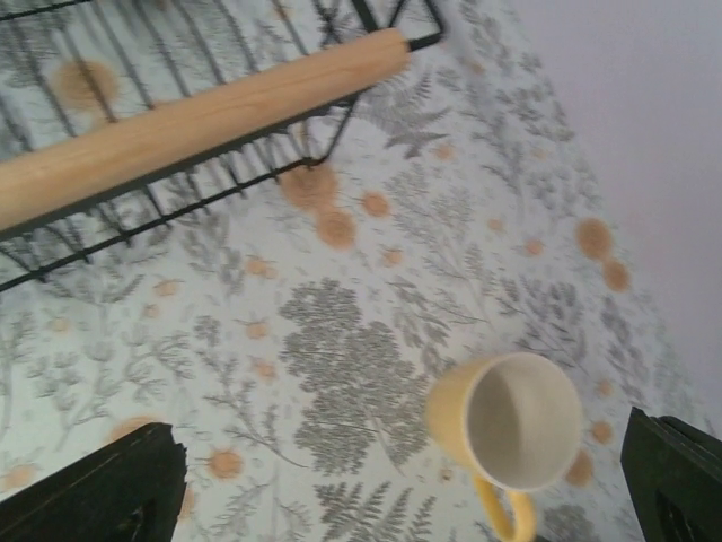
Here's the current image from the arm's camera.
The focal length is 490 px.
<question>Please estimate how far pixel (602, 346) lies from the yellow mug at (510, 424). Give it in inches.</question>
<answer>5.9 inches.</answer>
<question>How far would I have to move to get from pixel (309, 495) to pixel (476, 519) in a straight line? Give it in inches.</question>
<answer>5.1 inches.</answer>
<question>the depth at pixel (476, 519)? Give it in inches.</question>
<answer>14.3 inches.</answer>
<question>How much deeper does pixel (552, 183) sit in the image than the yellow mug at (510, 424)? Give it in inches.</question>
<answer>4.4 inches.</answer>
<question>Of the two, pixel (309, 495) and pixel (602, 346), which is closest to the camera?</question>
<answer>Pixel (309, 495).</answer>
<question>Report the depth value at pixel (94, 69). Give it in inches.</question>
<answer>14.7 inches.</answer>
